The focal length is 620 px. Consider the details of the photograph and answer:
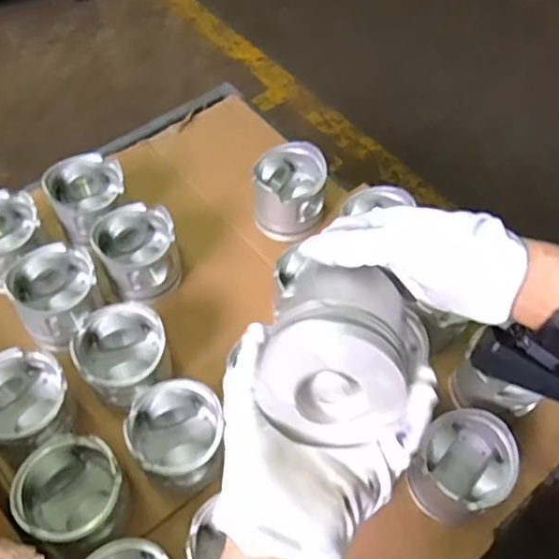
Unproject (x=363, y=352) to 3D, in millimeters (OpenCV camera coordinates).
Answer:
(49, 42, 355)

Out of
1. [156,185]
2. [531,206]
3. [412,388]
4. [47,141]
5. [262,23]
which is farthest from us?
[262,23]

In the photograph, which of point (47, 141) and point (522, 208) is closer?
point (47, 141)

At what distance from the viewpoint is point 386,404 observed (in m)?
0.366

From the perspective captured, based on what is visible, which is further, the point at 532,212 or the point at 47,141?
the point at 532,212

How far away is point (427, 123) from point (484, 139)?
0.227 m

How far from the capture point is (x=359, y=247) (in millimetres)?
401

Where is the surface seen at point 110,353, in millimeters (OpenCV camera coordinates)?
(-186, 81, 675)

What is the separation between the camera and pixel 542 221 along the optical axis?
7.033ft

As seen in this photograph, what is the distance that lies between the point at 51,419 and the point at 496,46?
1.921m

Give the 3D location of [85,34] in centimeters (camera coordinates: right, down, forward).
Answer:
(-67.1, -84.9, 215.3)

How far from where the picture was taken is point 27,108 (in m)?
1.989

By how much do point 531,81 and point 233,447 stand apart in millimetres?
1928

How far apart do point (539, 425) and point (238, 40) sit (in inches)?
70.54

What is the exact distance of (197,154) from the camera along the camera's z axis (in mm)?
896

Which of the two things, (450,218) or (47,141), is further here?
(47,141)

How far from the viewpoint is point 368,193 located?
0.745 meters

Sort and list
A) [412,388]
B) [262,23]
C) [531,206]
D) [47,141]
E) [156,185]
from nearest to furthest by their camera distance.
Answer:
[412,388] → [156,185] → [47,141] → [531,206] → [262,23]

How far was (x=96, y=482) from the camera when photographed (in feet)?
1.974

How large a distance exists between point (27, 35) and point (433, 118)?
1446 millimetres

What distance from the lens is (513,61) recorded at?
1983mm

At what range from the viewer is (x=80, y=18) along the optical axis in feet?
7.172

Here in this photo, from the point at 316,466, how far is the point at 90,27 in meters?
2.166
